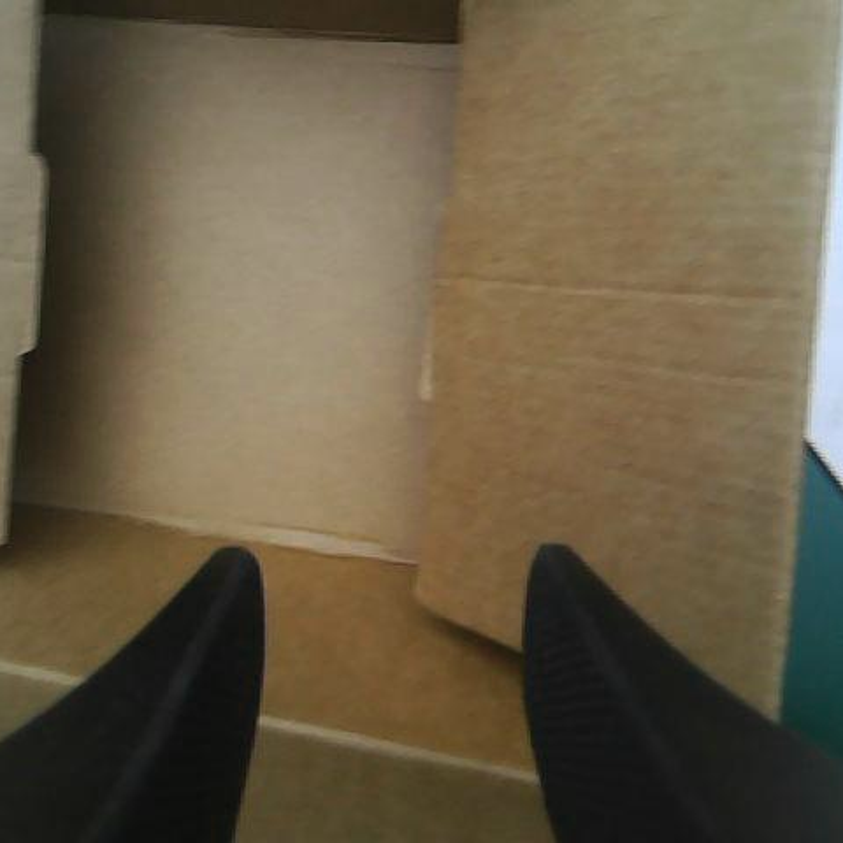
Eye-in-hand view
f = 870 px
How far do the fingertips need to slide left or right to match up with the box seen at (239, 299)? left 51 mm
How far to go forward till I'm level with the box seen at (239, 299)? 197 mm
